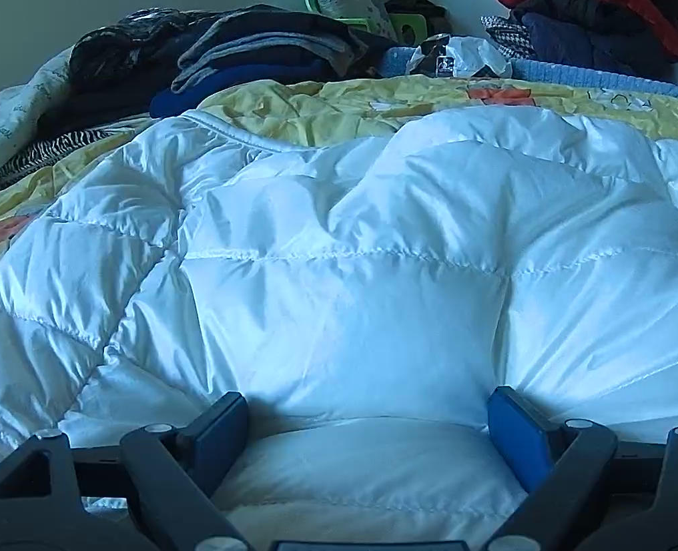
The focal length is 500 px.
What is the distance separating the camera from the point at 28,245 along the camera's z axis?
0.606 ft

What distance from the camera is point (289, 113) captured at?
53.0 centimetres

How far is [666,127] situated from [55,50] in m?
1.926

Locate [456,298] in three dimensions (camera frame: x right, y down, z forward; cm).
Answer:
(3.7, 0.7, 15.6)

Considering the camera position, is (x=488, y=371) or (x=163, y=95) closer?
(x=488, y=371)

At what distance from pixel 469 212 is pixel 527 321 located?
0.044m

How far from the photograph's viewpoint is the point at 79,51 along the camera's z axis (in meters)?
0.763

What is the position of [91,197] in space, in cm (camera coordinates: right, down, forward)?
(-11.7, -3.7, 21.3)

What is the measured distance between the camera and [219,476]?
0.372 feet

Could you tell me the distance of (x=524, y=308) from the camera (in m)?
0.154

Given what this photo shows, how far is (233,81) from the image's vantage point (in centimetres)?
64.6

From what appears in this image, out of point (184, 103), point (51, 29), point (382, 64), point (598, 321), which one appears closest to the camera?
point (598, 321)

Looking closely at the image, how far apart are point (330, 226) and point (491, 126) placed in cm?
8.4

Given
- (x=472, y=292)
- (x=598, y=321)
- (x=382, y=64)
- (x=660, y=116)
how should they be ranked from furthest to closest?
(x=382, y=64)
(x=660, y=116)
(x=472, y=292)
(x=598, y=321)

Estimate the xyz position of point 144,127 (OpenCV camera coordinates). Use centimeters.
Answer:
(-27.5, -20.7, 64.4)

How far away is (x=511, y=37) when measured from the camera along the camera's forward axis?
1413mm

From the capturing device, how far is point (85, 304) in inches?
6.59

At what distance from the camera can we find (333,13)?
1.912 meters

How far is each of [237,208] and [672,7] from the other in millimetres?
1767

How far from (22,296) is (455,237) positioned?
16.4 cm

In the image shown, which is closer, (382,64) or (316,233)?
(316,233)

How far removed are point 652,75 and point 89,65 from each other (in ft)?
5.058
